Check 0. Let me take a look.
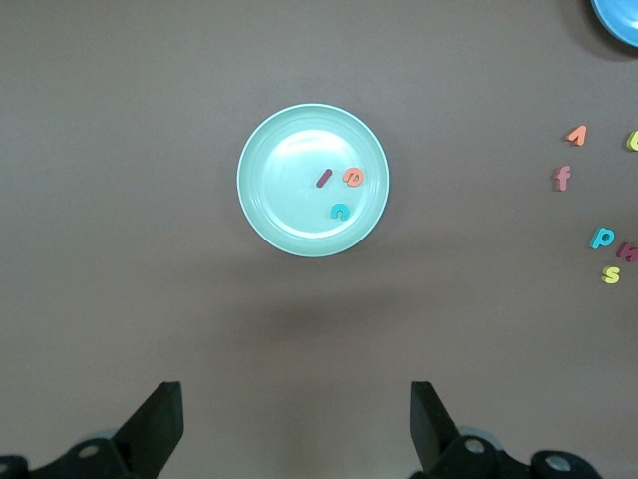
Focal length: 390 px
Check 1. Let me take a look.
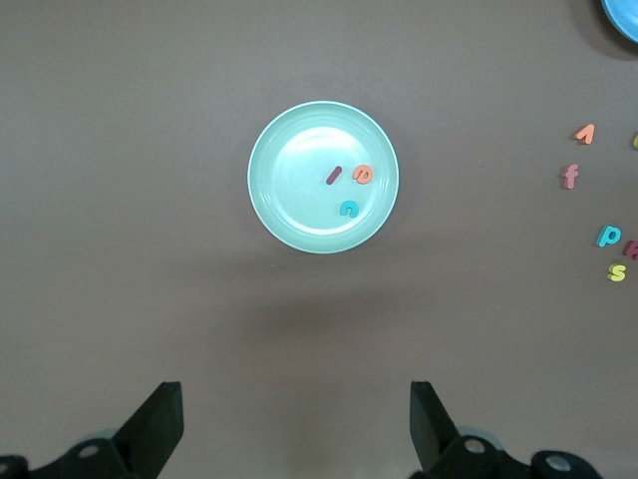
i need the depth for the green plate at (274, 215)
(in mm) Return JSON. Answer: {"estimate_mm": 525}
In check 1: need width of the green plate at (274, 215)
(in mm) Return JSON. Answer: {"estimate_mm": 199}
